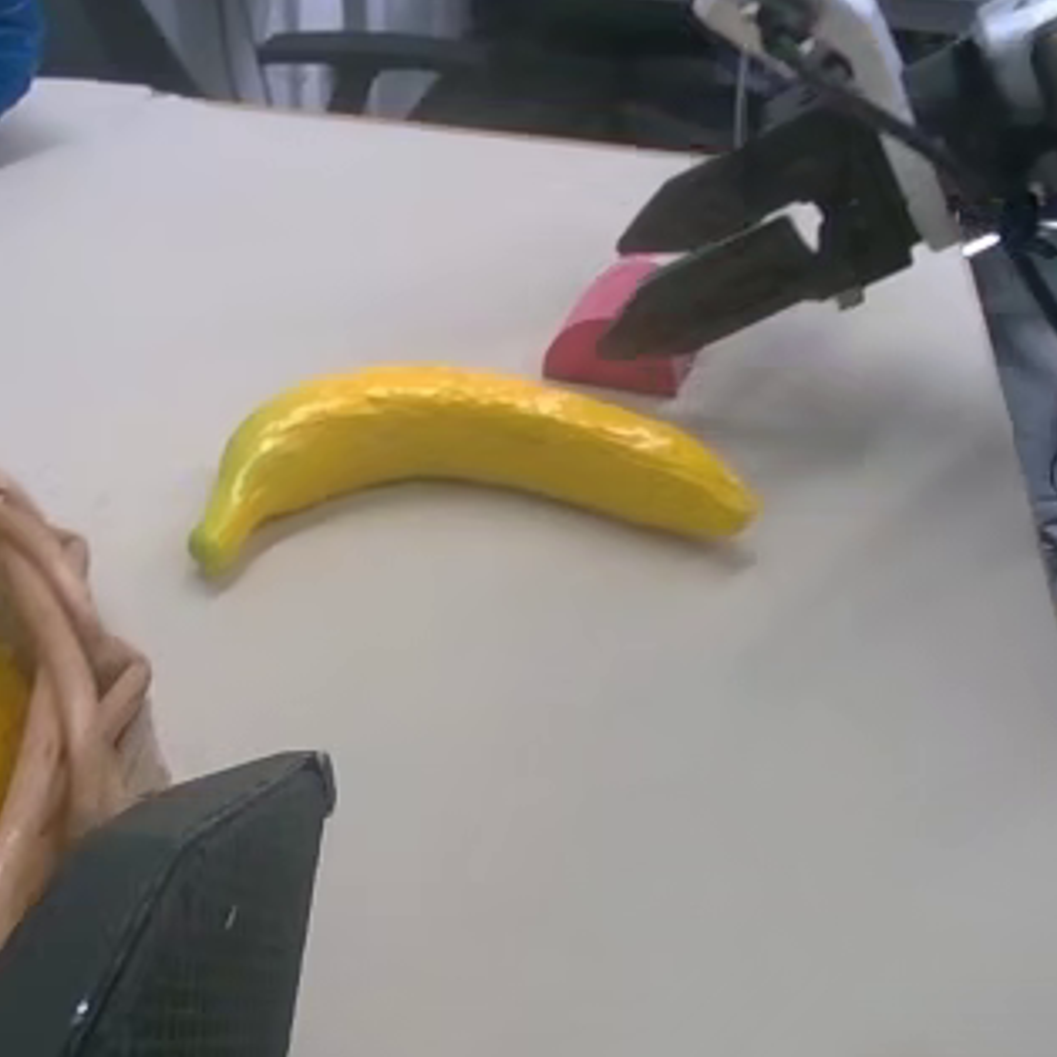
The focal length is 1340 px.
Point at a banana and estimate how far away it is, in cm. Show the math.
Position in the image: (341, 435)
Opposite edges: (215, 477), (698, 441)
Apparent size = √((698 - 215)² + (477 - 441)²) = 484 px
Real size ≈ 13.3 cm
Distance from the camera = focal length · real size / apparent size = 1340 · 13.3 / 484 = 36.8 cm
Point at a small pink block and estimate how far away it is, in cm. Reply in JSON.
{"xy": [573, 355], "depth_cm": 44.6}
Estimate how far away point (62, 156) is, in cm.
58.4
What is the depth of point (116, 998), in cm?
6.5
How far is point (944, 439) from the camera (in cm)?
43.9
